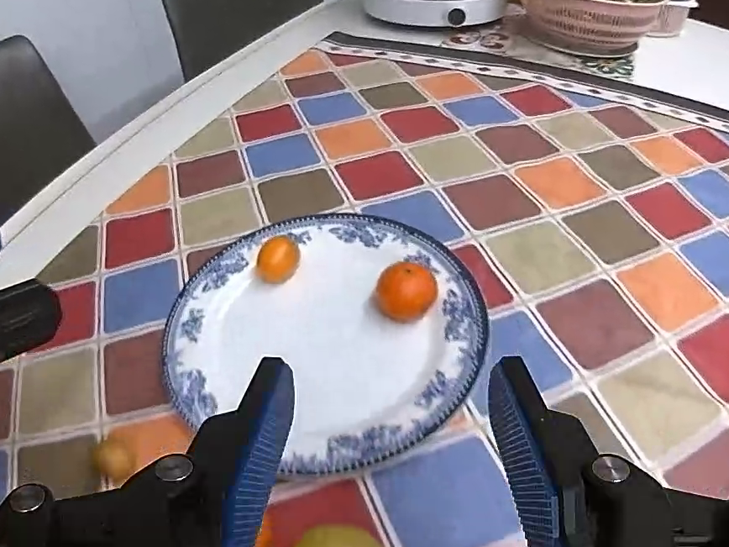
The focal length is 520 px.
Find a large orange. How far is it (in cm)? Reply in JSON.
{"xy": [404, 291], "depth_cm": 33.4}
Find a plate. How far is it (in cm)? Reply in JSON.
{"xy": [375, 381], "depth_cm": 31.2}
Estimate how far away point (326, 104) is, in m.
0.60
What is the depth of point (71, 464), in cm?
26.1
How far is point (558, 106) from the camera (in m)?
0.58
